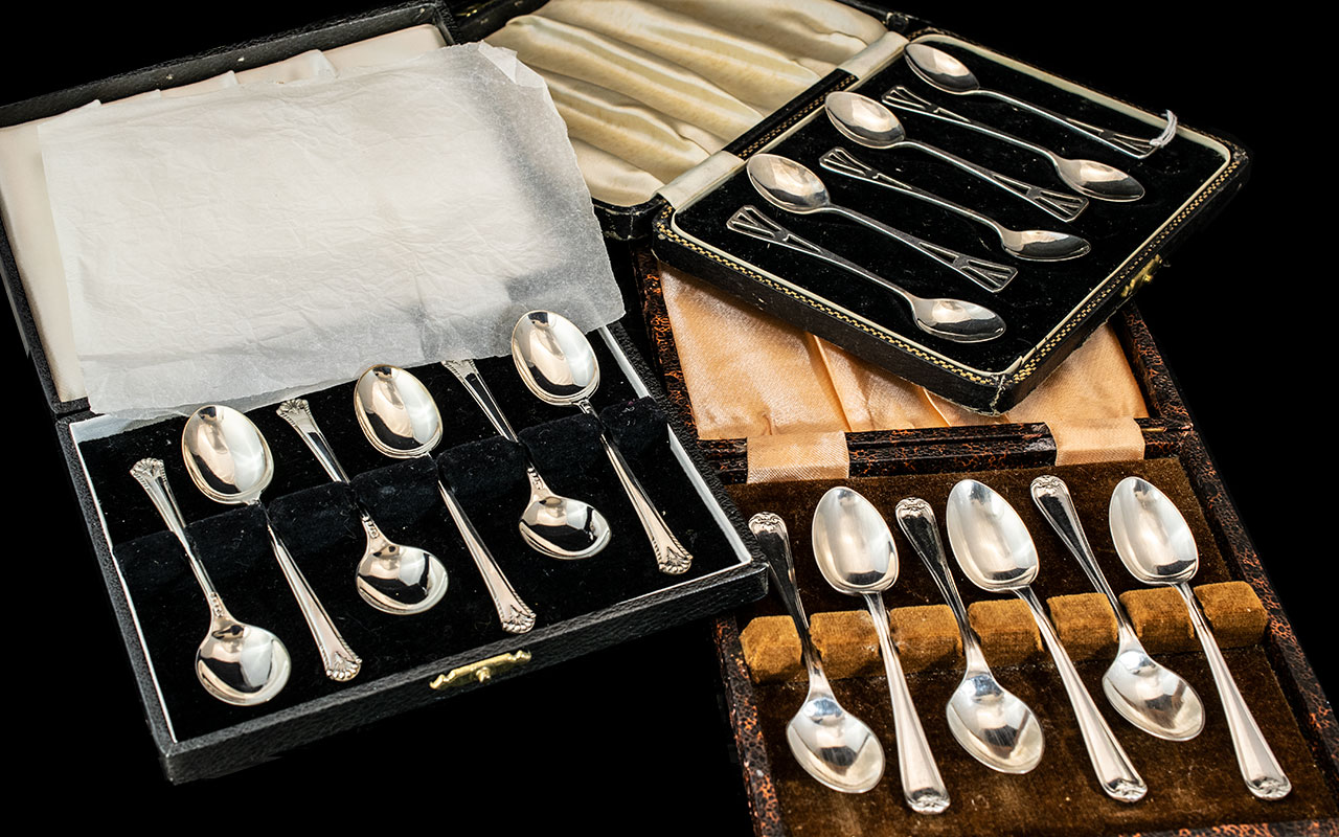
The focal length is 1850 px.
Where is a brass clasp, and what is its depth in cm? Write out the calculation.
Position in the image: (479, 670)
Edge pixels: (429, 686), (529, 654)
Size in the image = √((529 - 429)² + (686 - 654)²) = 105 px
Physical size ≈ 2.8 cm
Depth = focal length · physical size / size in the image = 1850 · 2.8 / 105 = 49.3 cm
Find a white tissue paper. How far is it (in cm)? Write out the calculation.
Position in the image: (318, 229)
Edge pixels: (65, 266), (587, 193)
Size in the image = √((587 - 65)² + (266 - 193)²) = 527 px
Physical size ≈ 16.6 cm
Depth = focal length · physical size / size in the image = 1850 · 16.6 / 527 = 58.3 cm
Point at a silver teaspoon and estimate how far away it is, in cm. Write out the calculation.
Position in the image: (869, 578)
Edge pixels: (837, 487), (933, 813)
Size in the image = √((933 - 837)² + (813 - 487)²) = 340 px
Physical size ≈ 9.6 cm
Depth = focal length · physical size / size in the image = 1850 · 9.6 / 340 = 52.2 cm
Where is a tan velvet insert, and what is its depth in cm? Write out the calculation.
Position in the image: (1004, 630)
Edge pixels: (744, 650), (1262, 613)
Size in the image = √((1262 - 744)² + (650 - 613)²) = 519 px
Physical size ≈ 14.2 cm
Depth = focal length · physical size / size in the image = 1850 · 14.2 / 519 = 50.6 cm
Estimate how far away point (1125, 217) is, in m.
0.621
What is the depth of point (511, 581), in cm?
51.2
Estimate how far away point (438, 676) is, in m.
0.485
